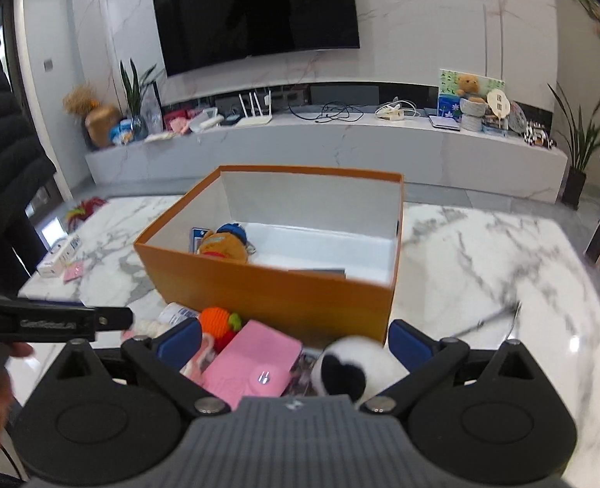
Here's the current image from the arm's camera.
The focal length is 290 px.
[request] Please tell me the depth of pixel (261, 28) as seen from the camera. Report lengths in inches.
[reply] The depth is 50.2 in.
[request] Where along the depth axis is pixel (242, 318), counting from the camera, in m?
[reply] Around 0.296 m.
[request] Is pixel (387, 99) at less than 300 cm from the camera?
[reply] yes
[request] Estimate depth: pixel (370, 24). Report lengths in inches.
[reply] 50.2 in.
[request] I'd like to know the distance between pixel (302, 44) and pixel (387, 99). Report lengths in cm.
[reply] Best guess: 63.3 cm.
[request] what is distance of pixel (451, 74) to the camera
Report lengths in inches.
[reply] Its depth is about 50.7 in.
